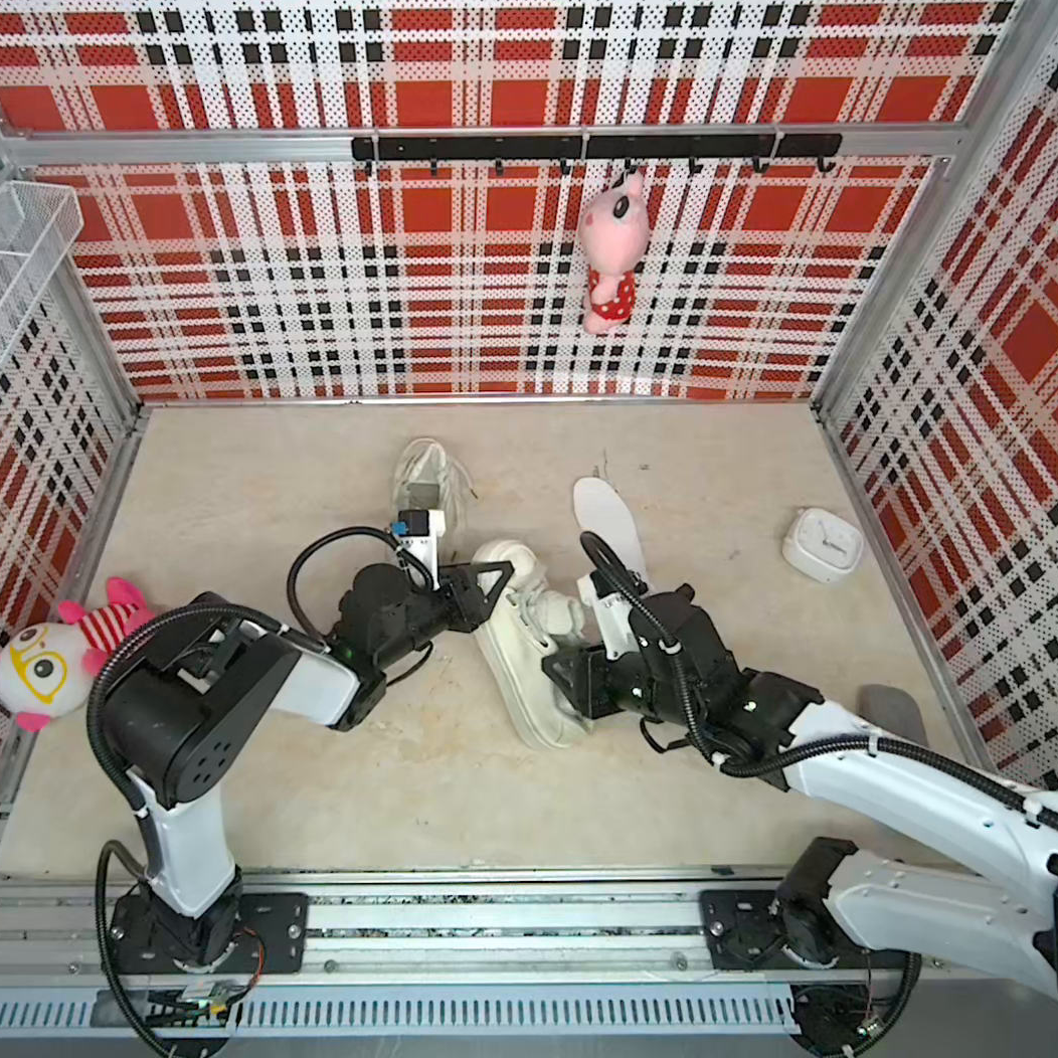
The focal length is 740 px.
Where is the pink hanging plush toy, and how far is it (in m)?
(611, 228), 0.914 m
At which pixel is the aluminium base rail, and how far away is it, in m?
(382, 972), 0.741 m
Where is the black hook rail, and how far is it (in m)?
(559, 146), 0.902 m
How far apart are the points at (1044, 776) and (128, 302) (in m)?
1.336
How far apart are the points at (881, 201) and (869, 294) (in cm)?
14.8
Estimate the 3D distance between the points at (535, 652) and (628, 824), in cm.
21.5
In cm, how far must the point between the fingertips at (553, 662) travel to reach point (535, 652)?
2.5
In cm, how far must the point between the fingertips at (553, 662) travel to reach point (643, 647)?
19.7
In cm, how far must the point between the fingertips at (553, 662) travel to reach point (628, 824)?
20.0
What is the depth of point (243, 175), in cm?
96.6
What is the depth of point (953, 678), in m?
0.974
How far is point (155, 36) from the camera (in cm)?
83.2
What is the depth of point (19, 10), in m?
0.812
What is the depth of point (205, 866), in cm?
61.8
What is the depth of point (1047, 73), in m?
0.817
